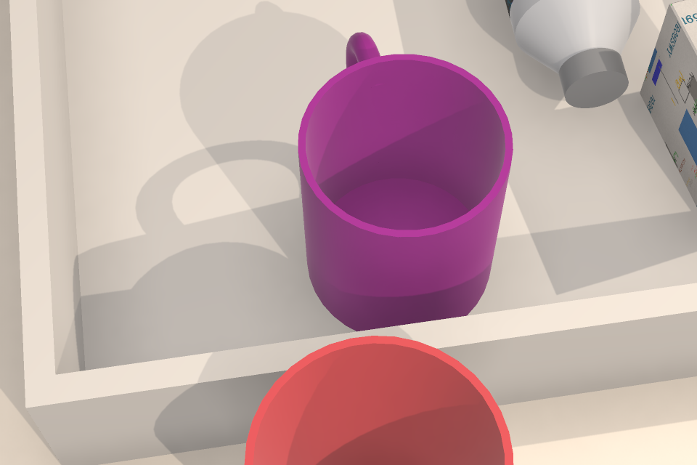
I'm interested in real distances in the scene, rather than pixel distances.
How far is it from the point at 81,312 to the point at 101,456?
72mm

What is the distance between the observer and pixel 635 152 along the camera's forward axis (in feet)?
2.085

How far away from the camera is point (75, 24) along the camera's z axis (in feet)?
2.211

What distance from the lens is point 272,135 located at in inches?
25.26

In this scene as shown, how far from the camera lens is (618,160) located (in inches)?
24.93

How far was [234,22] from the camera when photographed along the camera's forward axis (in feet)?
2.209

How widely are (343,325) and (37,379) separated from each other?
14.7cm

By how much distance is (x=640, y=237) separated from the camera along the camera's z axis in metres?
0.614

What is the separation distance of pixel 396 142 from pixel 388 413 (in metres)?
0.137

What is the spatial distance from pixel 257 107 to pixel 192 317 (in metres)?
0.116

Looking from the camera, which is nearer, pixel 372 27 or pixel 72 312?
pixel 72 312

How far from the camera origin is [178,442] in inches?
21.98

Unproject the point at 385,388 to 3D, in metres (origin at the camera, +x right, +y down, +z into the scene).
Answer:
(0.014, 0.059, 0.499)

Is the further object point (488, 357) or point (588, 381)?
point (588, 381)

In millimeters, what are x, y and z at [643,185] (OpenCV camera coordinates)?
(140, -22, 627)

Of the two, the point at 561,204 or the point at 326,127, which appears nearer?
the point at 326,127

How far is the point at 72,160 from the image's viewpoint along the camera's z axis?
2.087ft

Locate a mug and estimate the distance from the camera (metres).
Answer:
[401,176], 0.624 metres
